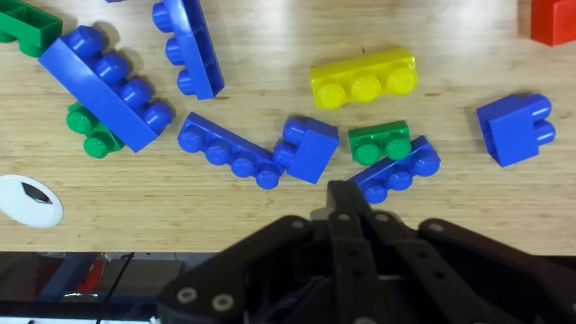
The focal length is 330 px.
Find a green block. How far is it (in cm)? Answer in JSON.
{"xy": [379, 141], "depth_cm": 36.0}
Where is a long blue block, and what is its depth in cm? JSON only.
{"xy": [91, 73], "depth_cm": 32.3}
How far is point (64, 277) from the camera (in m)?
0.623
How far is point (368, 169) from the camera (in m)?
0.394
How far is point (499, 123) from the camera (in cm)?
33.0
